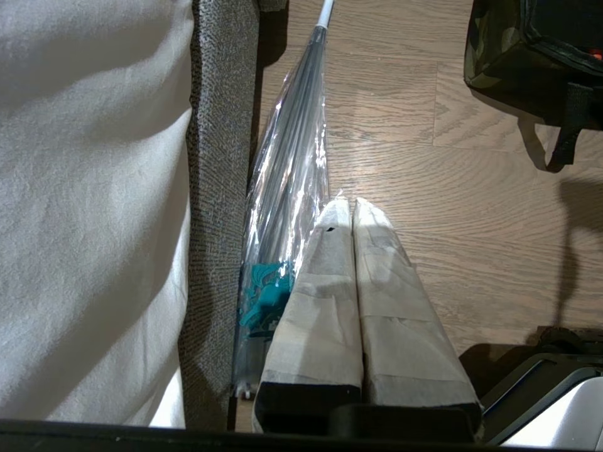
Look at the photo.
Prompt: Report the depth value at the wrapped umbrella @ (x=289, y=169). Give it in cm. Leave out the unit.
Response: 59.0

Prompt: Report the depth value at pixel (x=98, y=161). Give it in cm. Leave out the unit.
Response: 18.5

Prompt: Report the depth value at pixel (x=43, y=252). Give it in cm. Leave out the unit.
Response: 14.5

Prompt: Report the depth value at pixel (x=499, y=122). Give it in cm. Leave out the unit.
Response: 60.9

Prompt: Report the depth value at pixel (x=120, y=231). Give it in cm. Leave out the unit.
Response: 19.1

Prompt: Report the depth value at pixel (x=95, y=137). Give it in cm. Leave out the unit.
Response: 18.1

